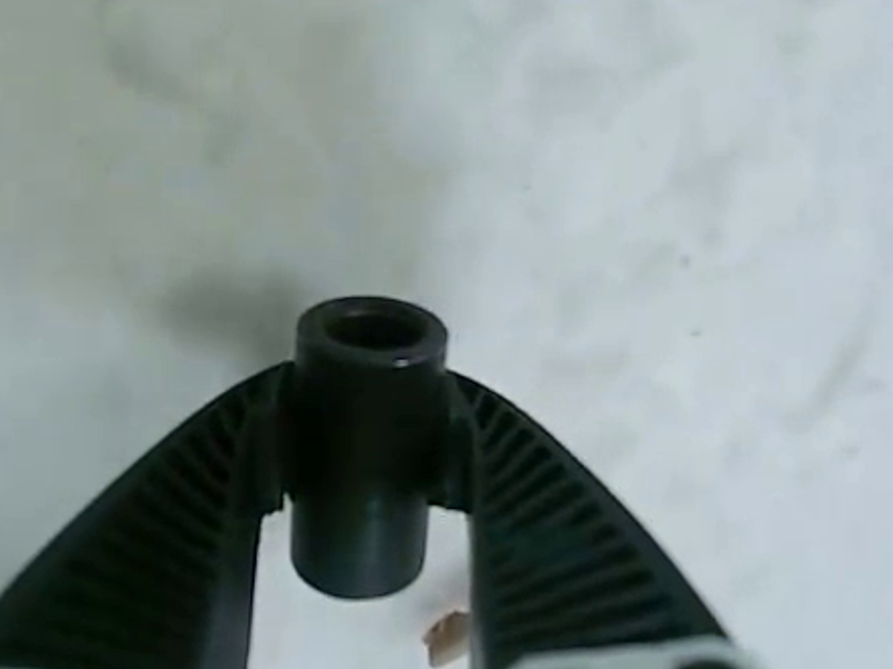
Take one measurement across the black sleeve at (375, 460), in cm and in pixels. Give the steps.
Real size ≈ 4.1 cm
Endpoints: (375, 298), (375, 597)
Apparent size = 597 − 298 = 299 px
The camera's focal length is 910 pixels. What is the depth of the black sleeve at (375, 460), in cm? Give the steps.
Depth = focal length × real size / apparent size = 910 × 4.1 / 299 = 12.5 cm
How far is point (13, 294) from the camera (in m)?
0.136
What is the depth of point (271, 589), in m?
0.153
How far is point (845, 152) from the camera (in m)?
0.143
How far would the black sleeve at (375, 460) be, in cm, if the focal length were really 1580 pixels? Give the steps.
Depth = focal length × real size / apparent size = 1580 × 4.1 / 299 = 21.7 cm
